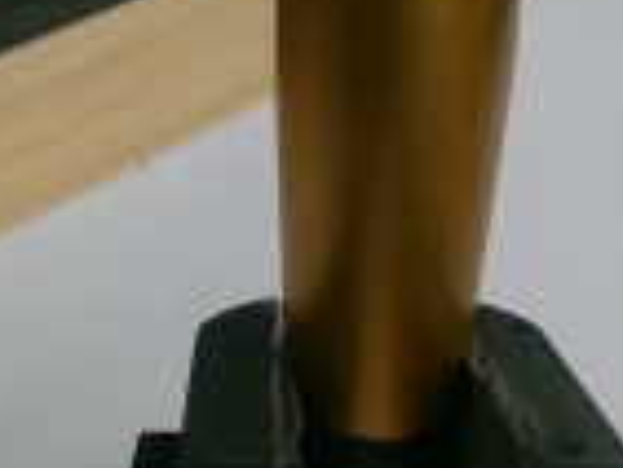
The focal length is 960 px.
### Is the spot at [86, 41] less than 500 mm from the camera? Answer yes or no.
yes

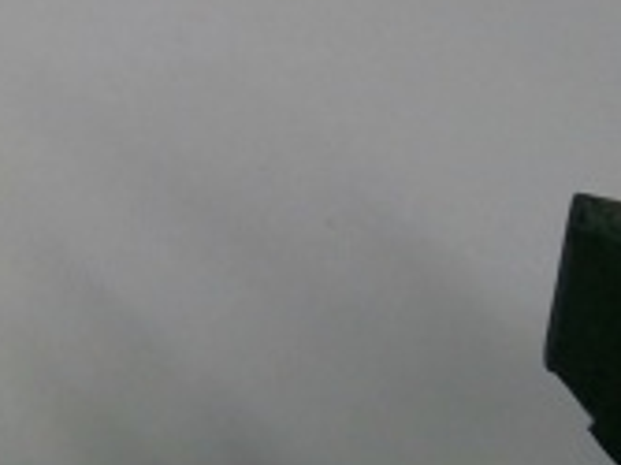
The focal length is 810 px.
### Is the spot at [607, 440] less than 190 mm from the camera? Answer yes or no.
yes

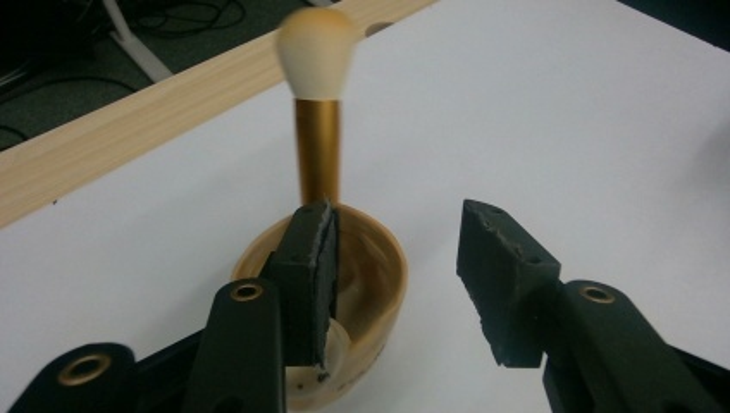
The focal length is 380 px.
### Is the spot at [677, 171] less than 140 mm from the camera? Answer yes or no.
no

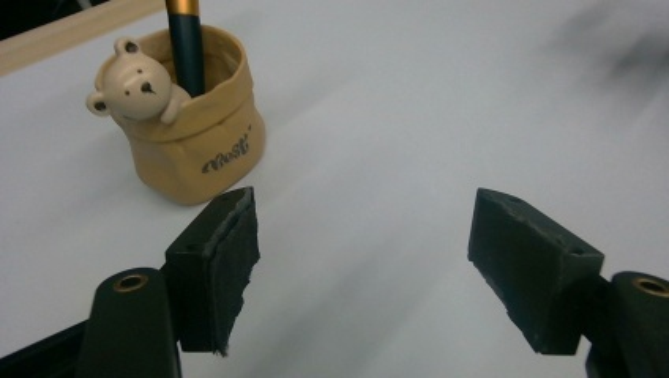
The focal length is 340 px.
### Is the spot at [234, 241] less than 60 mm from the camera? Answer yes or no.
no

